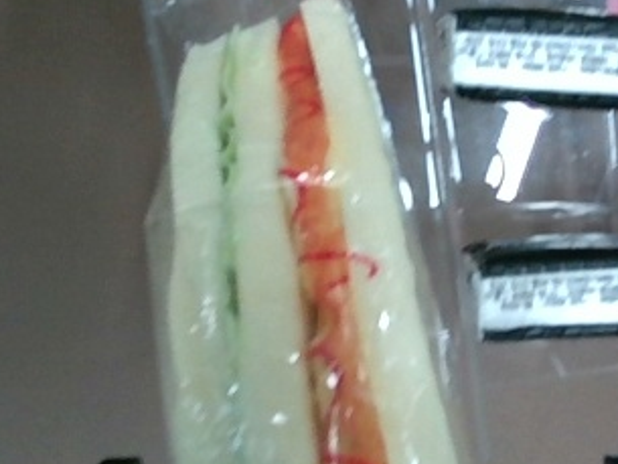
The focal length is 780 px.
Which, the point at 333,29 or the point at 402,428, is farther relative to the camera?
the point at 333,29

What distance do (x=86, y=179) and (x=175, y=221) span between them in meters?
0.21

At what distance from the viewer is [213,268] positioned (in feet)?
0.55

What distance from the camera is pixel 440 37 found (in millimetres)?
232

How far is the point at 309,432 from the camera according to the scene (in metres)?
0.14

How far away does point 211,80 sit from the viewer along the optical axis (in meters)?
0.20

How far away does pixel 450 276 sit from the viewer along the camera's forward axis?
237 millimetres

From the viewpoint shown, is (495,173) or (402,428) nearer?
(402,428)

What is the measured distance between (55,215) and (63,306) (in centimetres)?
4.4

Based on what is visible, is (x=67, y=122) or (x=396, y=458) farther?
(x=67, y=122)

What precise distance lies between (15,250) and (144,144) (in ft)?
0.26

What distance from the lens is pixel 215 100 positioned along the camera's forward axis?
200 millimetres

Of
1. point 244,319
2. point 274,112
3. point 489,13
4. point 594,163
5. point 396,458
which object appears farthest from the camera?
point 594,163

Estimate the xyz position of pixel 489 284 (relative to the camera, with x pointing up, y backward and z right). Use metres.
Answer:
(-0.016, -0.234, 0.055)

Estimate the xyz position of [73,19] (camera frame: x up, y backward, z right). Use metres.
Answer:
(0.096, -0.365, -0.104)

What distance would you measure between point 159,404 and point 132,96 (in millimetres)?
148

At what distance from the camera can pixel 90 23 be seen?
14.36 inches

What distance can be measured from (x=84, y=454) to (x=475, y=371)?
19.5cm

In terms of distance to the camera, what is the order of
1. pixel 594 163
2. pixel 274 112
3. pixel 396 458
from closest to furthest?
pixel 396 458 → pixel 274 112 → pixel 594 163

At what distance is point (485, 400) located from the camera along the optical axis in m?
0.39

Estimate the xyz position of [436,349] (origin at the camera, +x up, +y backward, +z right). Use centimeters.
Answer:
(-2.3, -15.4, 2.5)

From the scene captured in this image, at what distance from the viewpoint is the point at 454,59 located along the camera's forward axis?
0.723ft

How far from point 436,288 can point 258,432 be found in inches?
4.30
